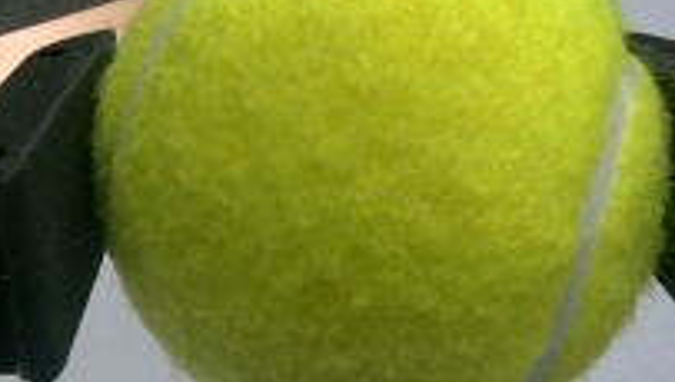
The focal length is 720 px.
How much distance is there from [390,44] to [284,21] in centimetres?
1.2

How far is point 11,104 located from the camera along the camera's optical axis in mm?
85

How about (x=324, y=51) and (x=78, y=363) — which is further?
(x=78, y=363)

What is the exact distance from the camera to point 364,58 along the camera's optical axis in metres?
0.074

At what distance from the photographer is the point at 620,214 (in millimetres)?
81

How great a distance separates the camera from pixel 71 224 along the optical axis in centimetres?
8.8

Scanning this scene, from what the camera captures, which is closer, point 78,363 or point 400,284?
point 400,284

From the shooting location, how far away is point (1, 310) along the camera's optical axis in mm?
79

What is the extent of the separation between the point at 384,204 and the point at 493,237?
1.2cm

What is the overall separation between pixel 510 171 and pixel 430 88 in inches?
0.47

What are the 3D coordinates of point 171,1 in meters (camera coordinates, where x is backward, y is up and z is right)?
(-0.084, 0.023, -0.020)

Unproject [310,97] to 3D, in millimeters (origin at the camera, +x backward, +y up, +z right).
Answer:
(-75, 10, -3)

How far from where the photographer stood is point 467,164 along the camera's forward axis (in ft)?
0.243

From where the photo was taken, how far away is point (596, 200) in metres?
0.079

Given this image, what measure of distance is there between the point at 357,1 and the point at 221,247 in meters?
0.031

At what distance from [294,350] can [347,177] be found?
0.069 ft

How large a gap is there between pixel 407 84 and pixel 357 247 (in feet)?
0.058

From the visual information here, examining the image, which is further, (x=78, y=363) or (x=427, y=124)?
(x=78, y=363)

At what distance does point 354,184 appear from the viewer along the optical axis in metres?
0.075

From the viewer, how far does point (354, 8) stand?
74 mm

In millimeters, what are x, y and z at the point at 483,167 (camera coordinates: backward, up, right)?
(-74, 2, 15)
